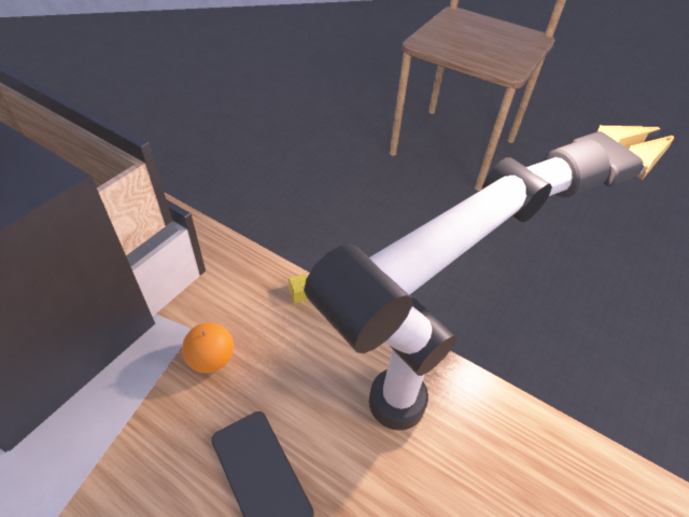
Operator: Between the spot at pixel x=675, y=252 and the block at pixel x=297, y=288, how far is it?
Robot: approximately 1.59 m
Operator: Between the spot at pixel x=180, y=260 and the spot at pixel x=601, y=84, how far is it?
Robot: approximately 2.52 m
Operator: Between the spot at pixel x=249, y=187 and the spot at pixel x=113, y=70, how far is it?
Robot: approximately 1.10 m
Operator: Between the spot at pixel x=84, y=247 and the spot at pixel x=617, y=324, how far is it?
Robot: approximately 1.51 m
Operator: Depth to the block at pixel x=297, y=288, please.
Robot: approximately 0.76 m
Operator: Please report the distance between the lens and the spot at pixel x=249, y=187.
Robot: approximately 1.86 m
